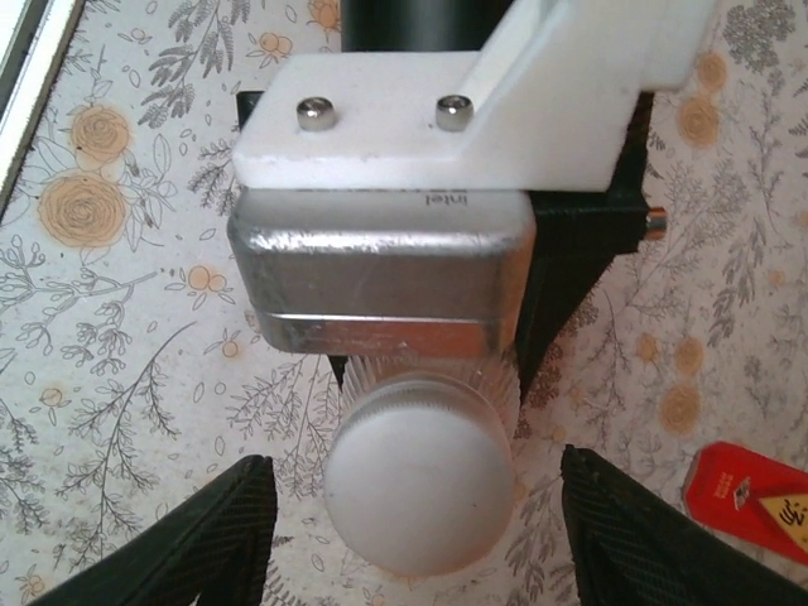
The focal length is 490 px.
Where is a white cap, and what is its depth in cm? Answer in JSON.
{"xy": [419, 479], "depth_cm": 9.6}
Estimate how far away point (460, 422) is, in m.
0.094
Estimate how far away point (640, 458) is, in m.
0.353
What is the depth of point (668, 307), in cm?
35.8
